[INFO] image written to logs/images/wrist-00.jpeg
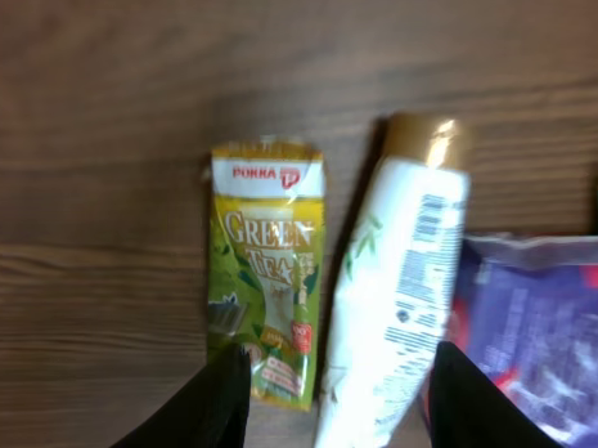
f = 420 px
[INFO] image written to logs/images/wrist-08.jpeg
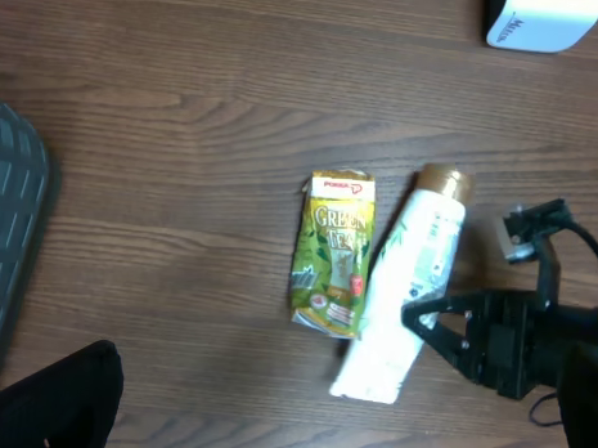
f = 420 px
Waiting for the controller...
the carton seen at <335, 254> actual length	13.2 centimetres.
